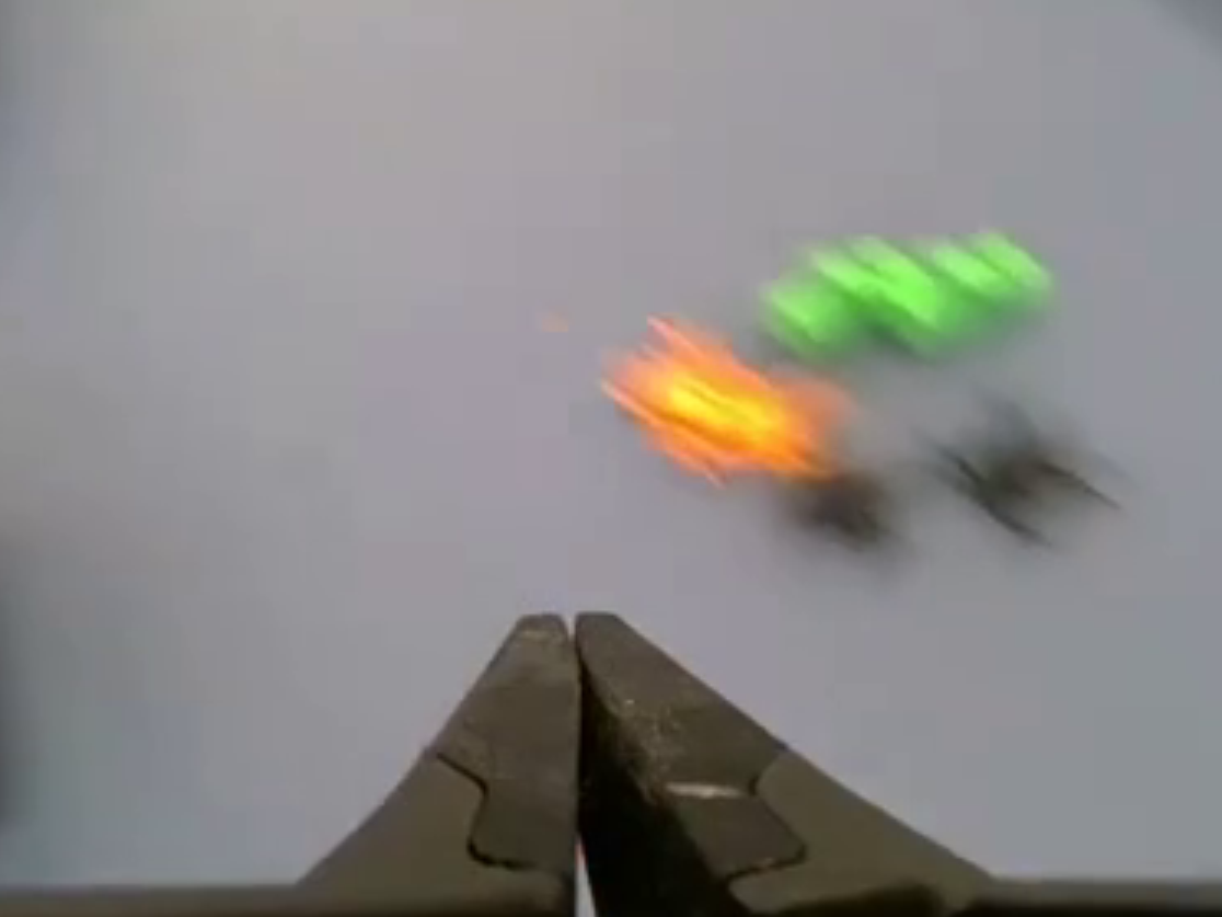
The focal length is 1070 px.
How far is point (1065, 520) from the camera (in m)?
0.22
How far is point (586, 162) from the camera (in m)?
0.29
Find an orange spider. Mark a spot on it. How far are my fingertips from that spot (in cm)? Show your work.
Where the fingertips would meet: pixel (563, 678), depth ≈ 10.9 cm
Orange spider: pixel (737, 422), depth ≈ 23.9 cm
Ahead = object depth − fingertip depth = 23.9 − 10.9 = 13.0 cm
Right of the fingertips ≈ 5.2 cm
Down from the fingertips ≈ -3.5 cm
Distance = √(ahead² + right² + down²) = √(13.0² + 5.2² + (-3.5)²) = 14.4 cm
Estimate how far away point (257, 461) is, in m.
0.27
